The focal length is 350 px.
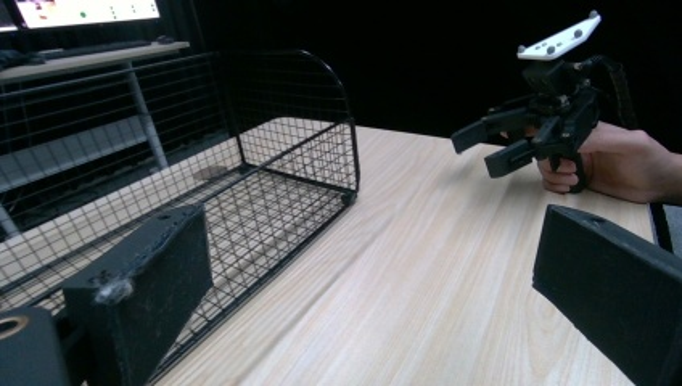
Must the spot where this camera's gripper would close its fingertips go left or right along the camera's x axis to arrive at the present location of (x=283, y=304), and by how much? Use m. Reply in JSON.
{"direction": "left", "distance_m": 0.056}

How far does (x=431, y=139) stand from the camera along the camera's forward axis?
561mm

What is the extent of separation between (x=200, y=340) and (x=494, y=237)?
0.892 ft

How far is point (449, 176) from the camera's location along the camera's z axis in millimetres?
450

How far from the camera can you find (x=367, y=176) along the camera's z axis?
0.468 metres

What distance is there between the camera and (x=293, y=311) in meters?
0.278

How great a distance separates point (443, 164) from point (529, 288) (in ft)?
0.766

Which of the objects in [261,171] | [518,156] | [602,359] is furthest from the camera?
[261,171]

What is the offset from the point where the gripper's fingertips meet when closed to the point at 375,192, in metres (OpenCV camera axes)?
(0.033, -0.009, 0.316)

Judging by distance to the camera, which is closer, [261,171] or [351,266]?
[351,266]

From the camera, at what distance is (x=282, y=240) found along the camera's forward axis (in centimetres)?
36.0

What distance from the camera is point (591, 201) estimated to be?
14.59 inches

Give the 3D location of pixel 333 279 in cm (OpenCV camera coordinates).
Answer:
(-0.6, 7.5, 30.5)

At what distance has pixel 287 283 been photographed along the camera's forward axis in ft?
1.000

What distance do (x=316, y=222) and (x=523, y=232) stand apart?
0.209 meters

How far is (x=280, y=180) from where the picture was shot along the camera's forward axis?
47.3cm

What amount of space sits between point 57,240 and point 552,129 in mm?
535

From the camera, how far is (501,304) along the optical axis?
0.868 ft

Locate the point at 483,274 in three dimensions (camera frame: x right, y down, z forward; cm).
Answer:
(12.0, 6.8, 29.4)

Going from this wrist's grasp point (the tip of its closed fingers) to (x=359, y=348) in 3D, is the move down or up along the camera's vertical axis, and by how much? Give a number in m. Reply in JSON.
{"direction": "down", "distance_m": 0.101}

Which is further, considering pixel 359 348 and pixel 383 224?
pixel 383 224

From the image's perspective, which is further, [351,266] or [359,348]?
[351,266]

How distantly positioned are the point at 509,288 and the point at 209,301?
0.798 feet

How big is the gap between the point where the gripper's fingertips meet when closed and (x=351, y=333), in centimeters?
17.0

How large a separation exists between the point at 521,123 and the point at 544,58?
7.6 cm

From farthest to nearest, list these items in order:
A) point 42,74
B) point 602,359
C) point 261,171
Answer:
1. point 42,74
2. point 261,171
3. point 602,359

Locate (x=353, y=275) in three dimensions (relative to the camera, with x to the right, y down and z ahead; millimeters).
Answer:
(10, 72, 307)
